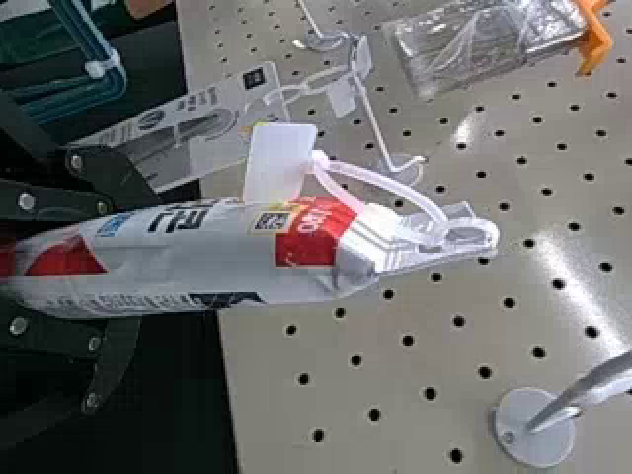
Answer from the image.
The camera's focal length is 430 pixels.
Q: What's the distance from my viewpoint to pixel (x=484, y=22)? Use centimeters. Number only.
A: 20.8
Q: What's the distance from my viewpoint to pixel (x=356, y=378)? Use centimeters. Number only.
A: 21.8
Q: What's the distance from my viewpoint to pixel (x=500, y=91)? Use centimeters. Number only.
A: 31.0
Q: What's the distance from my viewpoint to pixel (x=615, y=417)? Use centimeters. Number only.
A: 18.2
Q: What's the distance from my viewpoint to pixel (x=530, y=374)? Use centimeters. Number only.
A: 20.0
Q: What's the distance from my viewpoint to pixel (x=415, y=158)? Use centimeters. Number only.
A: 28.4
